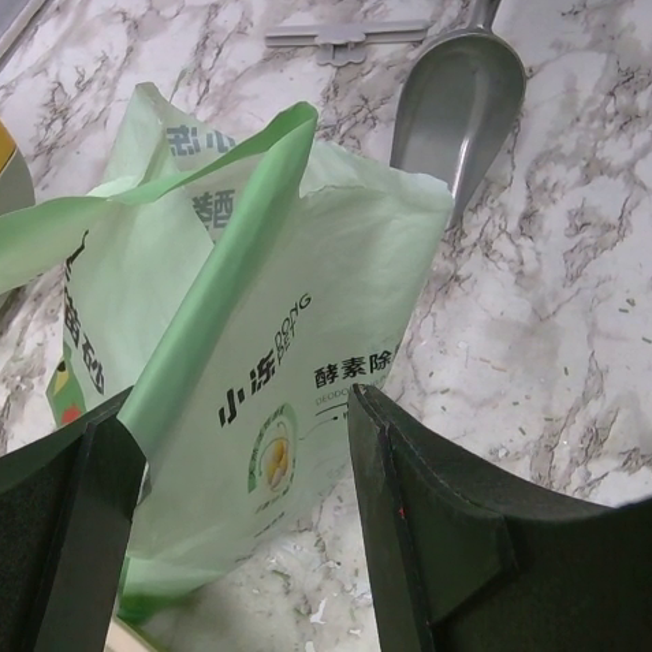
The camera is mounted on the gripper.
Q: Determine how far the end effector tips are from the grey clip @ (341, 43).
A: It measures 43.5cm.
Q: Going 0.9cm along the direction the fingers point: short of the mint-green litter bag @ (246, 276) still?
A: Yes
Q: Does the metal scoop lie closer than 13cm to the tips of the claw?
A: No
